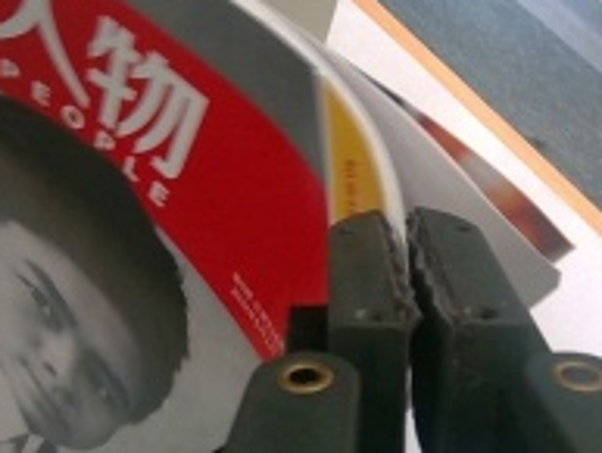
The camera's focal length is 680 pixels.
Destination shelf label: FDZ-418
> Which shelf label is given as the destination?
The destination shelf label is FDZ-418.
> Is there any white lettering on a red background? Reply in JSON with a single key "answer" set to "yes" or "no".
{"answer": "yes"}
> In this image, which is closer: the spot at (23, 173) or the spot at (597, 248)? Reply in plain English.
Comparing how far the spot at (23, 173) and the spot at (597, 248) are from the camera, the nearer is the spot at (23, 173).
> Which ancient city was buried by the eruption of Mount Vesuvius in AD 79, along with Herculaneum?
Pompeii
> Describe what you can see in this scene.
Two dark gripper jaws are close together at the edge of a curved magazine or similar printed item. Its front has a red band with white Chinese characters and a black-and-white picture of a person's face. Behind it are a pale surface, an orange-brown edge and a grey-blue area.
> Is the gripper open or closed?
Closed, or very nearly so
